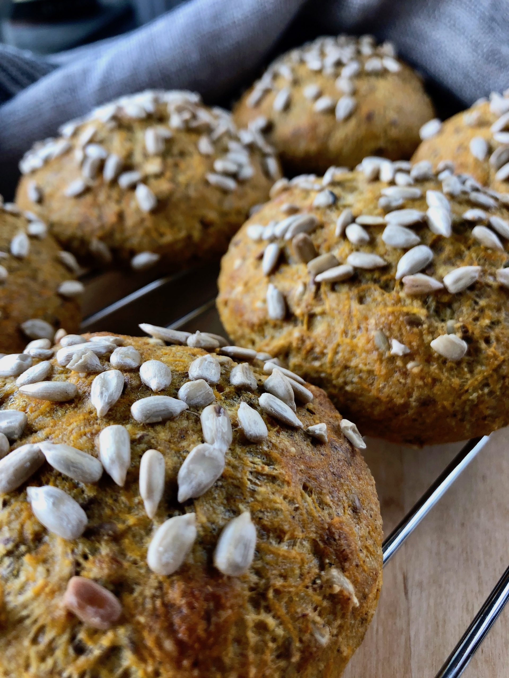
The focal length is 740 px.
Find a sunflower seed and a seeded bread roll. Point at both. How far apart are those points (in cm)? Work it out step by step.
Sunflower seed: at (115, 452), depth ≈ 12.8 cm
Seeded bread roll: at (147, 180), depth ≈ 22.4 cm
Offset in the image plane ≈ 6.8 cm
Depth offset = 22.4 − 12.8 = 9.6 cm
Straight-line distance = √(offset in the image plane² + depth offset²) = √(6.8² + 9.6²) = 11.8 cm
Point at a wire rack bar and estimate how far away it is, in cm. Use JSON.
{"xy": [431, 496], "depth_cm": 17.2}
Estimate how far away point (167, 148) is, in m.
0.230
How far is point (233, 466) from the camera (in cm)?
13.4
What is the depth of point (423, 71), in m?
0.269
